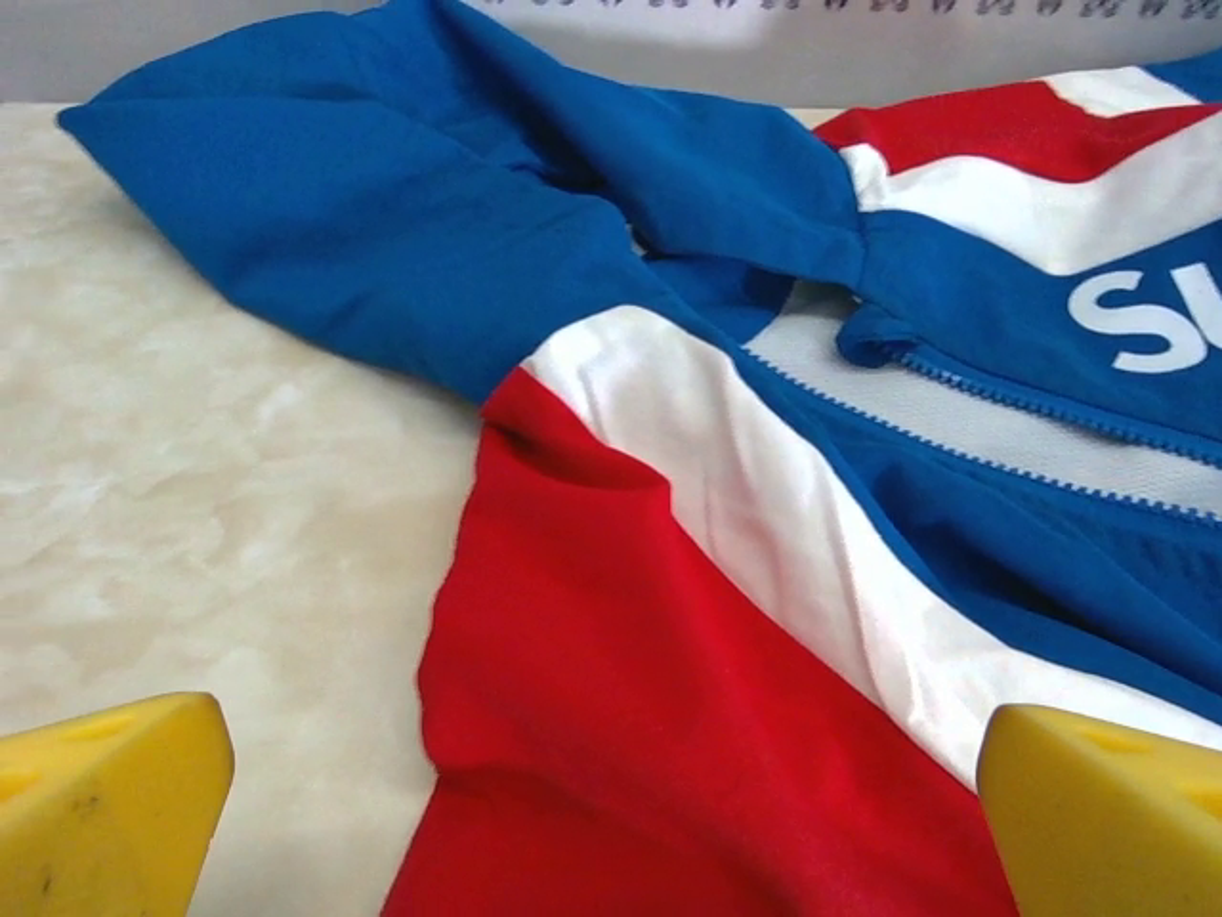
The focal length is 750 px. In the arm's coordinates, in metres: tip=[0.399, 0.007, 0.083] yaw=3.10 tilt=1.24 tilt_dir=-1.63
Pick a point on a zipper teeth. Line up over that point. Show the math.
Zipper teeth: pixel (1203, 516)
Where the gripper would land: (581, 884)
Gap right in the image ≈ 0.149 m
Gap up in the image ≈ 0.079 m
Image right, in the arm's axes = (cos(yaw), sin(yaw)) = (cos(3.10), sin(3.10)) = (-0.999, 0.042)
Image up, in the arm's axes = (-sin(yaw), cos(yaw)) = (-0.042, -0.999)
Move = gap right × image right + gap up × image up = 0.149 × (-0.999, 0.042) + 0.079 × (-0.042, -0.999) = (-0.152, -0.073) m
New position = tip + move = (0.399, 0.007) + (-0.152, -0.073) = (0.247, -0.066) m
Distance to move = √((-0.152)² + (-0.073)²) = 0.169 m
Lined up already (within 0.02 m)? 0.169 ≥ 0.02, so no
